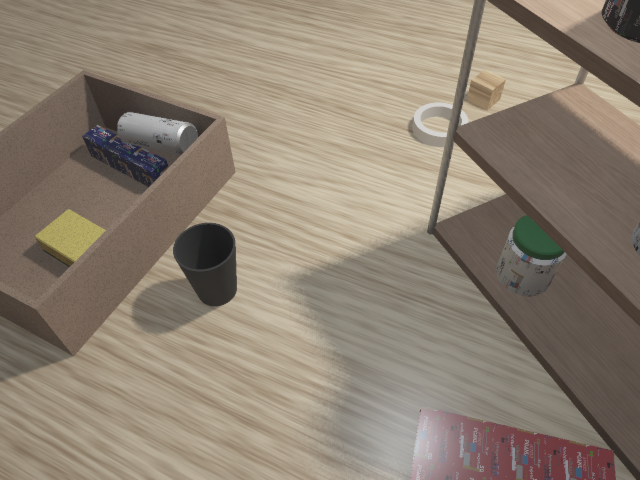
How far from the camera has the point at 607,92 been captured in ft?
3.535

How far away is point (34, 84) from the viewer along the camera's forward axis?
1.137 meters

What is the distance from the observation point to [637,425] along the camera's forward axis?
64.4 centimetres

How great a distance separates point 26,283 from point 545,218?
2.381 feet

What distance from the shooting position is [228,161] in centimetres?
92.1

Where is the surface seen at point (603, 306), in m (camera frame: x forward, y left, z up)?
(0.748, -0.391, -0.092)

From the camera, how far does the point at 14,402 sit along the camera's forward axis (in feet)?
2.285

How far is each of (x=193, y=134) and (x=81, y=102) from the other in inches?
9.86

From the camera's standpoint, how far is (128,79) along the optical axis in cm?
114.1

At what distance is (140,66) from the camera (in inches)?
46.07

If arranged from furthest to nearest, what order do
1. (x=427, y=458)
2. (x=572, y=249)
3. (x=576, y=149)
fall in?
(x=576, y=149), (x=427, y=458), (x=572, y=249)

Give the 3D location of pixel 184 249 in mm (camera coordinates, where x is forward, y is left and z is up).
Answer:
(745, 186, -13)

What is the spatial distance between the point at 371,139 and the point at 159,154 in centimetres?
38.9

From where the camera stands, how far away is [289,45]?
1210 millimetres

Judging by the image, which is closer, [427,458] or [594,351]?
[427,458]

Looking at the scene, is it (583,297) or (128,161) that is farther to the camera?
(128,161)

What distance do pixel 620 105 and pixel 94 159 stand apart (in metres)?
1.000

